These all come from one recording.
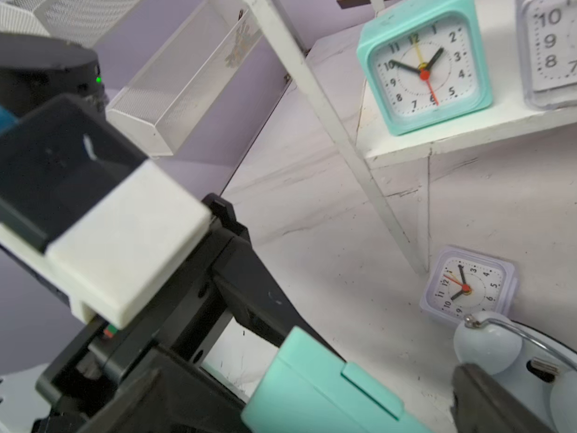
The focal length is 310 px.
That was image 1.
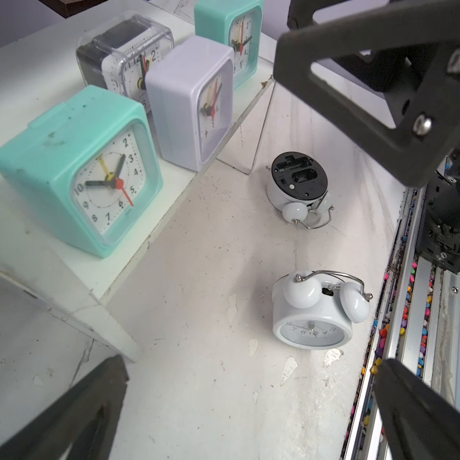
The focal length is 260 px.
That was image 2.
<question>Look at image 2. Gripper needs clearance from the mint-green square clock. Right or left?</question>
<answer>Right.</answer>
